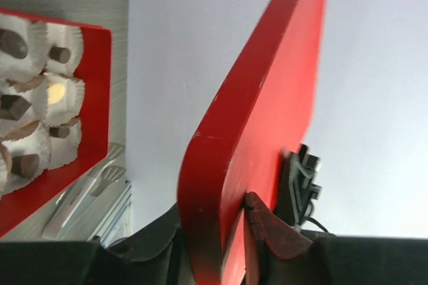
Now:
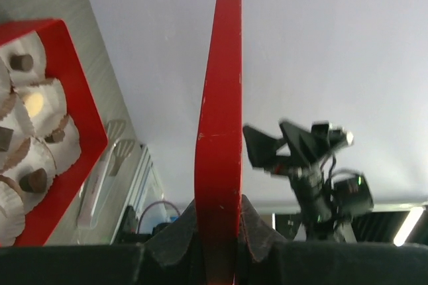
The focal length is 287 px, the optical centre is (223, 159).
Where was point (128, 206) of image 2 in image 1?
[96, 236]
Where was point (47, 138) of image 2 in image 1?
[52, 130]
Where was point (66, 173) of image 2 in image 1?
[56, 170]
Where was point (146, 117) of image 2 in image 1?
[141, 153]
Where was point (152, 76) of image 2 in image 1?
[159, 115]
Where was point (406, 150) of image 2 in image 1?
hidden
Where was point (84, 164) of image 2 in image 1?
[74, 169]
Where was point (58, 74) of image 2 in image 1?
[85, 78]
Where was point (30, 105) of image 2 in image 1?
[52, 92]
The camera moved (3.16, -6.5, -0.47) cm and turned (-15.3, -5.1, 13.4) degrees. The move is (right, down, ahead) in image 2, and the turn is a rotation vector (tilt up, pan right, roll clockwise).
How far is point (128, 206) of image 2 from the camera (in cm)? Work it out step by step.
Same point in image 1: (96, 236)
Lens distortion: small
With the camera's turn undone = (96, 236) rotated by (15.3, 5.1, -13.4) degrees = (141, 179)
Shift in y = 179 - 206 = -27 px
Pixels from centre = 179 - 159 = 20 px
Depth = (focal length × move down - pixels from centre × move ahead) / shift = (287 × (-6.5) - 20 × (-0.47)) / (-27) = (-1865.5 - (-9.4)) / (-27) = -1856.1 / (-27) = 68.7 cm
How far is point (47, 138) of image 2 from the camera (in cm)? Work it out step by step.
Same point in image 1: (52, 130)
Lens distortion: small
With the camera's turn undone = (52, 130) rotated by (15.3, 5.1, -13.4) degrees = (67, 91)
Shift in y = 91 - 138 = -47 px
Pixels from centre = 91 - 159 = -68 px
Depth = (focal length × move down - pixels from centre × move ahead) / shift = (287 × (-6.5) - (-68) × (-0.47)) / (-47) = (-1865.5 - 31.96) / (-47) = -1897.46 / (-47) = 40.4 cm
